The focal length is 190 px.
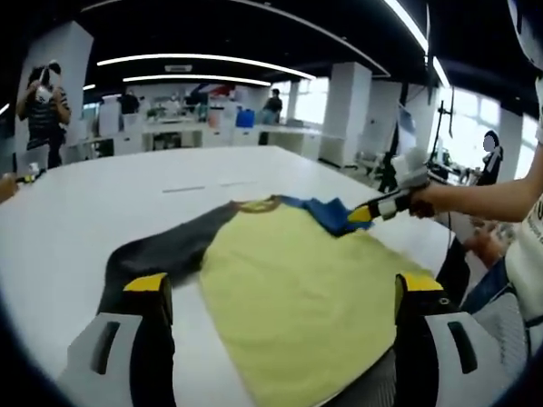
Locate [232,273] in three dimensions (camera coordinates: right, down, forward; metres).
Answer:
(-0.059, 0.104, 0.268)

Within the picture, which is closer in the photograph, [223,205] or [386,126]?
[223,205]

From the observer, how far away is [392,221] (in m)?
0.468

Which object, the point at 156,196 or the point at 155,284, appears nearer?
the point at 155,284

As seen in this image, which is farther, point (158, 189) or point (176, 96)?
point (176, 96)

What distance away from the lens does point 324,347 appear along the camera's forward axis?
16.7 centimetres

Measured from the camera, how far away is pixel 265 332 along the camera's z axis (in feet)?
0.615

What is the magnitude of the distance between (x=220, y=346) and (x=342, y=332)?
5.69 inches

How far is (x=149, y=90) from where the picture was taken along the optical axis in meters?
3.962

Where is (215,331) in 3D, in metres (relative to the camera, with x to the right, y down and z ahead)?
(-0.067, 0.148, 0.181)

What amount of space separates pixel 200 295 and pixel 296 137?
3170mm

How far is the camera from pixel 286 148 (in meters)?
3.354

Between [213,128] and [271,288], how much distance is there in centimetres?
239.1

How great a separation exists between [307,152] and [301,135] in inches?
12.03

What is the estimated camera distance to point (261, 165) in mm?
818

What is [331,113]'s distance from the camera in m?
3.791

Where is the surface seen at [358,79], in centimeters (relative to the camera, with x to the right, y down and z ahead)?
(182.4, -265.0, 318.6)

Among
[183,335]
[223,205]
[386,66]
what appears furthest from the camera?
[386,66]

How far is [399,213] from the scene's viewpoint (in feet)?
1.697

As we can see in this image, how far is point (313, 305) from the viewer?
227 millimetres

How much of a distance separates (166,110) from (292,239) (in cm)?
544.7

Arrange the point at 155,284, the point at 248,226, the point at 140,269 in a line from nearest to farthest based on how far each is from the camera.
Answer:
the point at 155,284 → the point at 140,269 → the point at 248,226

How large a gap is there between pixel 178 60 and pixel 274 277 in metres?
5.619
